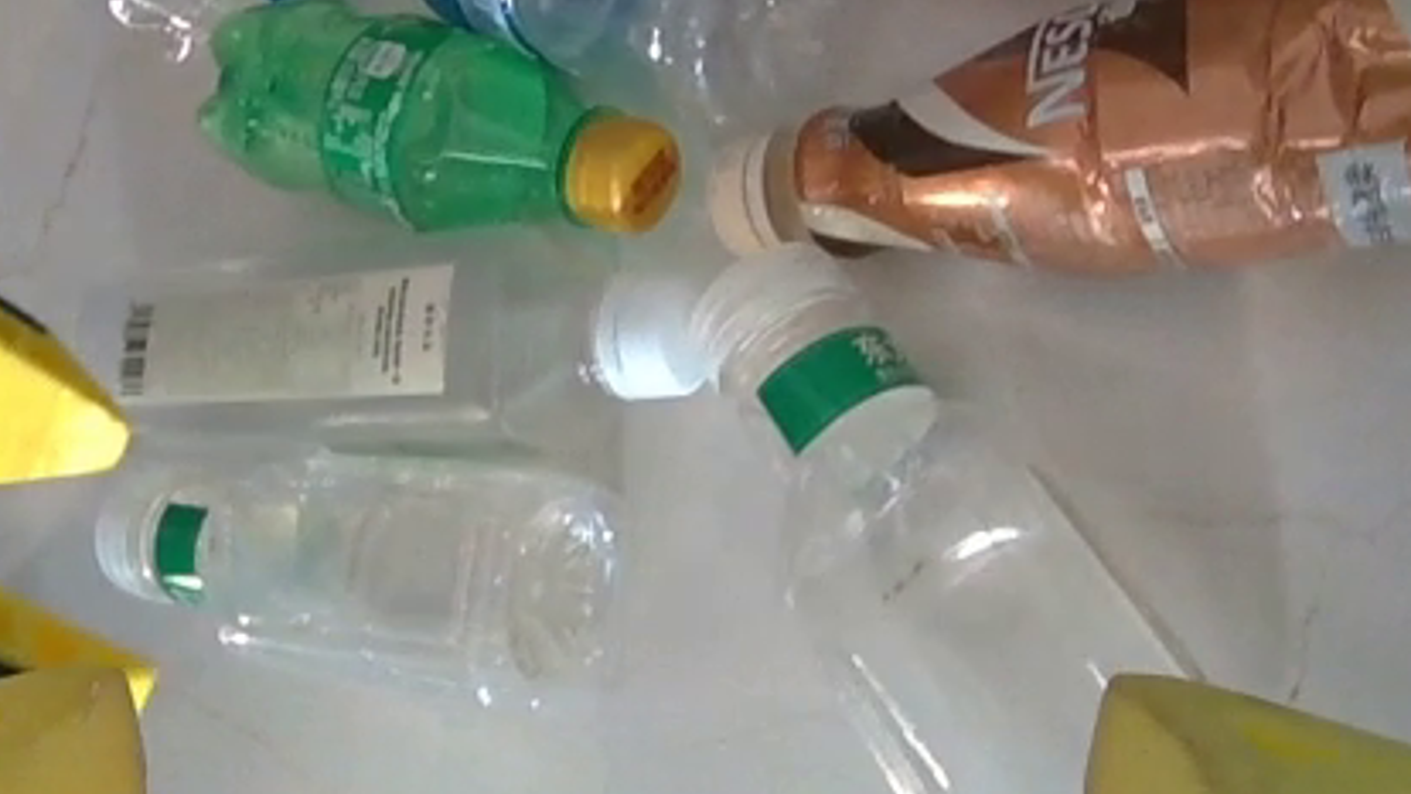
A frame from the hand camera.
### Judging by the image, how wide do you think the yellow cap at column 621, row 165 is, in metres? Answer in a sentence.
The real-world width of the yellow cap at column 621, row 165 is close to 0.028m.

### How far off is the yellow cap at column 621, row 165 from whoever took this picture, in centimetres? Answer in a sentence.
The yellow cap at column 621, row 165 sits 33.6cm from the camera.

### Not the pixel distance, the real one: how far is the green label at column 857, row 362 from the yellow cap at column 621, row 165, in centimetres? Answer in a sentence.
The actual distance between the green label at column 857, row 362 and the yellow cap at column 621, row 165 is close to 8.2cm.

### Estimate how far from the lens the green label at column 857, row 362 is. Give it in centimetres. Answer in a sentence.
In this image, the depth of the green label at column 857, row 362 is roughly 29.0cm.

